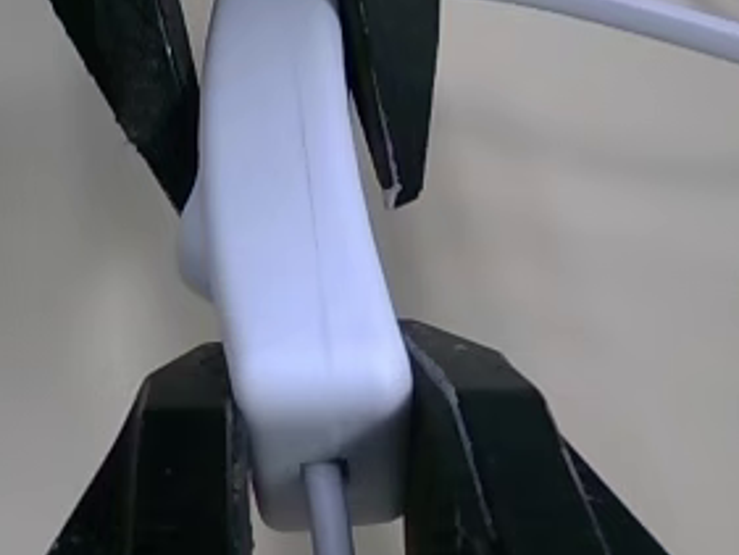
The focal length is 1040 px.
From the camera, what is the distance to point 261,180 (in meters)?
0.091

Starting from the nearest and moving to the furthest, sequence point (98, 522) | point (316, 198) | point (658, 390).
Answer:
point (98, 522)
point (316, 198)
point (658, 390)

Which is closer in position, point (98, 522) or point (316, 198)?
point (98, 522)

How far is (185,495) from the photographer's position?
2.72 inches

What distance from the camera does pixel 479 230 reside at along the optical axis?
0.210 metres

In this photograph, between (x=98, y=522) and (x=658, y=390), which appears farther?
(x=658, y=390)

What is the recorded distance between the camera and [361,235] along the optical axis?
0.088 metres

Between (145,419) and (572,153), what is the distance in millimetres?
167

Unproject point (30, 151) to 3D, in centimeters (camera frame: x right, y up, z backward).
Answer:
(-6.7, 2.5, -19.9)

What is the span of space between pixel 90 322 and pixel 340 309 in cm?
11.0

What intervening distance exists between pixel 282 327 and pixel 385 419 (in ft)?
0.035

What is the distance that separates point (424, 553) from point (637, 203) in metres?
0.157

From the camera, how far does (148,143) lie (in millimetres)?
111

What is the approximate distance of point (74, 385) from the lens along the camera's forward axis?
0.570ft

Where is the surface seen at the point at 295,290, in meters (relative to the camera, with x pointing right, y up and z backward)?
(-0.006, -0.001, -0.084)

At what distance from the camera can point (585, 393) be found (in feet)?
0.637

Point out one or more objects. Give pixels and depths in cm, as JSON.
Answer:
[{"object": "switch", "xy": [295, 238], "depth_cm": 8.7}]

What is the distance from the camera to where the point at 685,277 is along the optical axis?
21.6 cm
